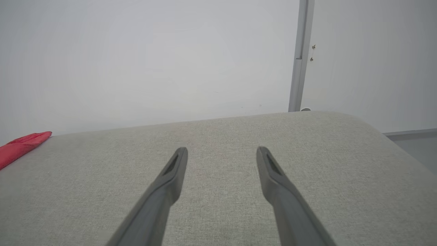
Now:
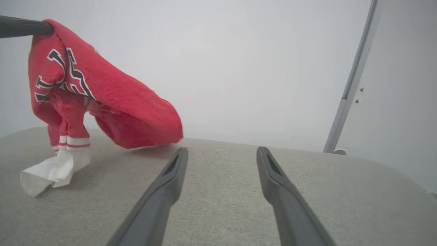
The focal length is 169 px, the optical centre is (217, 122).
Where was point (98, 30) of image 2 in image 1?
[43, 32]
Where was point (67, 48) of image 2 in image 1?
moved
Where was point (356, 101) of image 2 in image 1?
[311, 59]
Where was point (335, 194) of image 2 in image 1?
[287, 142]
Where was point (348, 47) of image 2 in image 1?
[292, 8]
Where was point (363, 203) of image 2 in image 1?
[310, 144]
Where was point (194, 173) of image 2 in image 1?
[163, 150]
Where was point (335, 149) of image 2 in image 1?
[300, 108]
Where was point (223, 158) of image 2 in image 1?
[189, 132]
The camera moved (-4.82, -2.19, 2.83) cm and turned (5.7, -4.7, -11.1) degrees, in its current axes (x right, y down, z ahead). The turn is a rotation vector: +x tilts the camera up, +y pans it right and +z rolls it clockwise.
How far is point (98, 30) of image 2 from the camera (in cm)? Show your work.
In image 1: (43, 32)
Lens distortion: too large to triangulate
Depth ≈ 47.8 cm
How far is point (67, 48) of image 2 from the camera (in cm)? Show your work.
In image 1: it moved, so can't triangulate
Depth ≈ 18.5 cm
